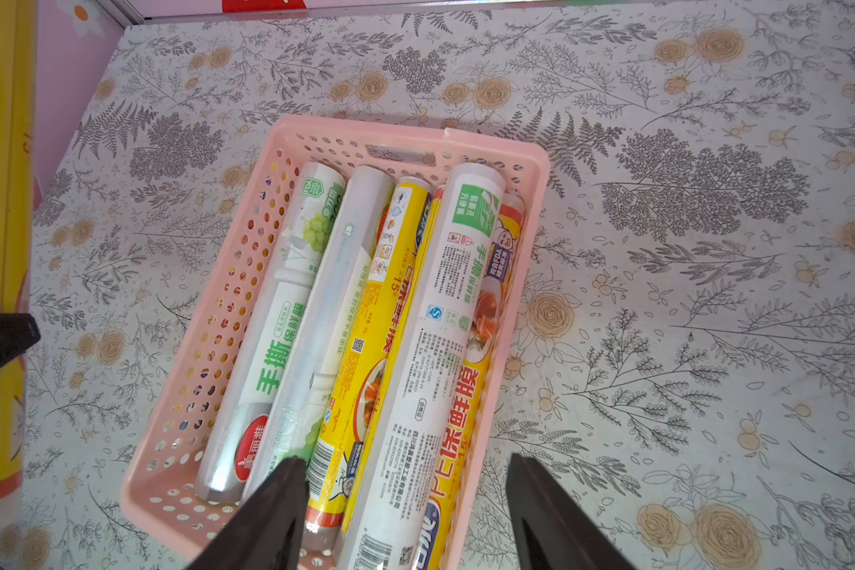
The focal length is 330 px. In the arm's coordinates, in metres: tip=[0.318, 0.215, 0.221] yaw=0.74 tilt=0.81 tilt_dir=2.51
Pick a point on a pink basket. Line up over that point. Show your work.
Pink basket: pixel (160, 505)
Spot straight below the gripper: (453, 439)
Offset right in the picture ≈ -0.229 m
Offset up in the picture ≈ -0.049 m
Picture right, in the arm's axes = (cos(yaw), sin(yaw)) = (cos(0.74), sin(0.74)) = (0.738, 0.674)
Picture up, in the arm's axes = (-sin(yaw), cos(yaw)) = (-0.674, 0.738)
Move = offset right * picture right + offset up * picture up = -0.229 * (0.738, 0.674) + (-0.049) * (-0.674, 0.738) = (-0.136, -0.191) m
New position = tip + move = (0.318, 0.215) + (-0.136, -0.191) = (0.182, 0.024) m
Distance to move = sqrt((-0.136)^2 + (-0.191)^2) = 0.234 m
Lined up to begin with (within 0.02 m)? 0.234 >= 0.02, so no
